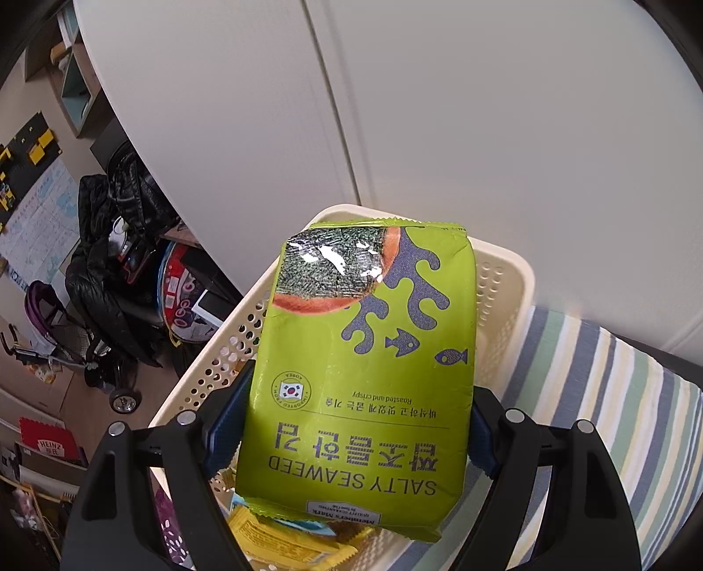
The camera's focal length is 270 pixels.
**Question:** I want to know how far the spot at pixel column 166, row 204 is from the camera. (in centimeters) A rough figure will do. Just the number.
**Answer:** 64

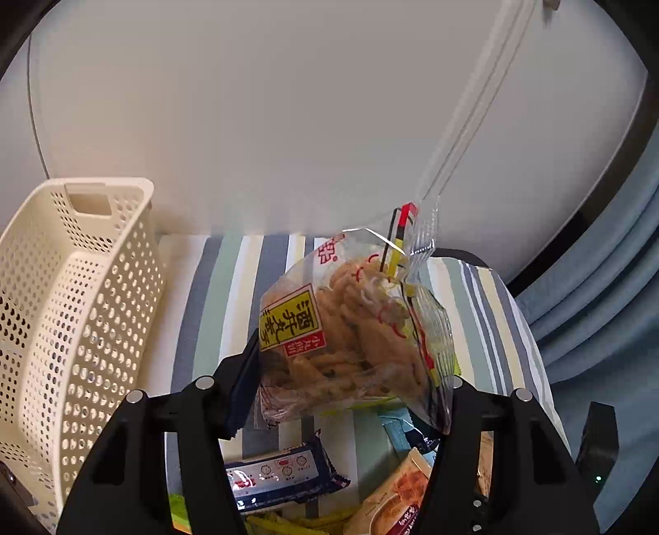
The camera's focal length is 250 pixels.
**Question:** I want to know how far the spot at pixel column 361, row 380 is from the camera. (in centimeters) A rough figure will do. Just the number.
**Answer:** 7

